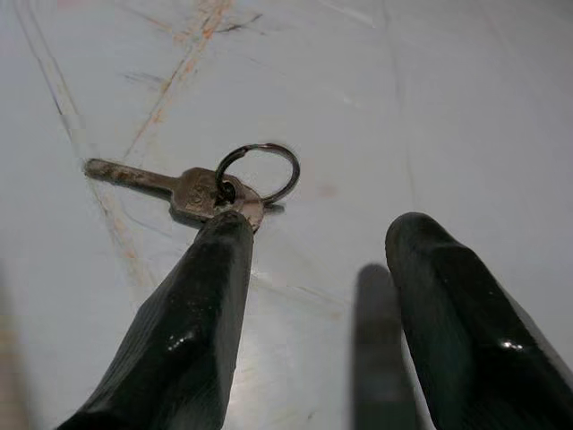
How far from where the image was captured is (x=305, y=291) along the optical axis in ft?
0.35

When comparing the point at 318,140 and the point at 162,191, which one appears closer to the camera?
the point at 162,191

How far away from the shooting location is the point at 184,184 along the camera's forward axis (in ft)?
0.37

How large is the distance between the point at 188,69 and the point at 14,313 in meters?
0.12

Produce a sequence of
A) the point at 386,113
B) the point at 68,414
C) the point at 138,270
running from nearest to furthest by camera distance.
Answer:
the point at 68,414 < the point at 138,270 < the point at 386,113

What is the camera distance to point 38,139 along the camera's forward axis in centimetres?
11.2

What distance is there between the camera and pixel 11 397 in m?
0.07

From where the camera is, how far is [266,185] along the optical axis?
0.13 m

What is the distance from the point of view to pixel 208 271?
72 millimetres

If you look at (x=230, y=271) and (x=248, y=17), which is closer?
(x=230, y=271)

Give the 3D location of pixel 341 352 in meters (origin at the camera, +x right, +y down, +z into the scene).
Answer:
(0.015, 0.039, 0.098)

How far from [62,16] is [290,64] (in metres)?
0.10

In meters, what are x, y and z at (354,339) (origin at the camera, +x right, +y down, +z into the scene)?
(0.019, 0.037, 0.101)

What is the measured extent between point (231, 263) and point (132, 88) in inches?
3.85

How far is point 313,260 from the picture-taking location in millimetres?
114

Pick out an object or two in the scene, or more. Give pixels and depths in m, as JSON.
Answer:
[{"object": "key", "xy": [193, 190], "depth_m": 0.113}]

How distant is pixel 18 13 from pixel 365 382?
0.19 meters

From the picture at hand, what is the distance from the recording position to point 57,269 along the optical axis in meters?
0.09
